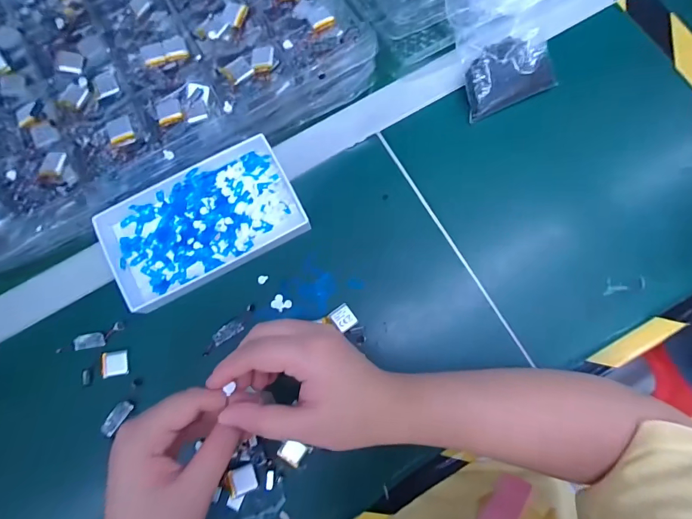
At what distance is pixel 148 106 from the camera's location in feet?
1.195

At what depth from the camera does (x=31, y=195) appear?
363mm

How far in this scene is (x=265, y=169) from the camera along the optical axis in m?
0.392

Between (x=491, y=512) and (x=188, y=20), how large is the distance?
570 mm

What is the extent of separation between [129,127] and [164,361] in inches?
8.45

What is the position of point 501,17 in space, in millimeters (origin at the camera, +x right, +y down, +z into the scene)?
(153, -238, 392)

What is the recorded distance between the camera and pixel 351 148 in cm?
40.4

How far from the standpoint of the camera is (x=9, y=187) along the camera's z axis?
0.361 m

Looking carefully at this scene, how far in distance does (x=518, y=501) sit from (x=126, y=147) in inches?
20.02

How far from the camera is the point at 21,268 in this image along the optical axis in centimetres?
38.8

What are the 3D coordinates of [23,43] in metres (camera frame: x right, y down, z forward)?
(-0.314, -0.210, 0.389)

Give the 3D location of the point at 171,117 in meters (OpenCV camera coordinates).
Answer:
(-0.158, -0.128, 0.361)

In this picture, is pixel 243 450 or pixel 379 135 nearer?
pixel 243 450

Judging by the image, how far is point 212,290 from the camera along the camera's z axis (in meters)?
0.368

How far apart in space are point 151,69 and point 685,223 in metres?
0.524

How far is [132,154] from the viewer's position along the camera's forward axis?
36.5 cm

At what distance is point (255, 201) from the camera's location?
387 millimetres

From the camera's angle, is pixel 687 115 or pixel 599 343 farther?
pixel 687 115

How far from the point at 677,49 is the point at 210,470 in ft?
1.882

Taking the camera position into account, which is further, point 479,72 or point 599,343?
point 479,72

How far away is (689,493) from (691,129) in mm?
357
